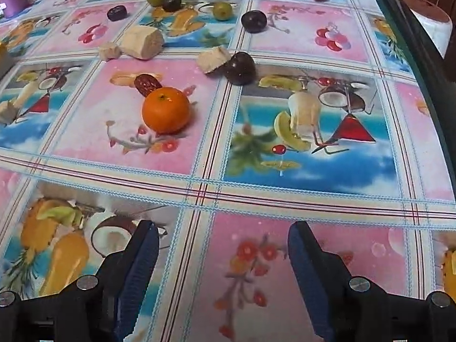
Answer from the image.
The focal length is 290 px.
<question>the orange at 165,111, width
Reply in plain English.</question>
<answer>The estimated width of the orange at 165,111 is 3.6 cm.</answer>
